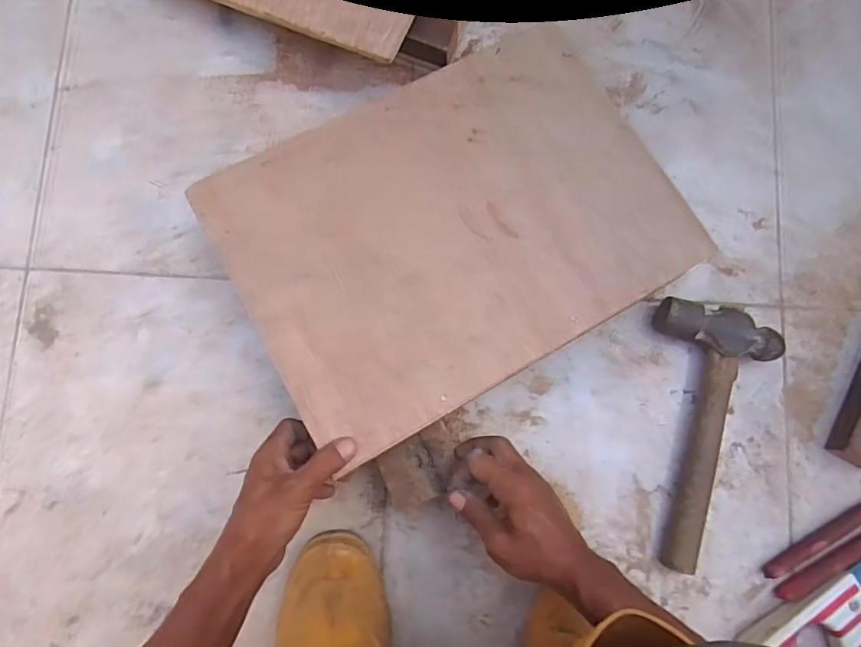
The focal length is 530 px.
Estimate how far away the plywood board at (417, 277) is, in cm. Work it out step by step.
Endpoints: (265, 347), (635, 132)
True size ≈ 39.3 cm
Apparent size = √((635 − 265)² + (347 − 132)²) = 428 px
Distance from the camera = focal length × true size ÷ apparent size = 530 × 39.3 ÷ 428 = 48.7 cm
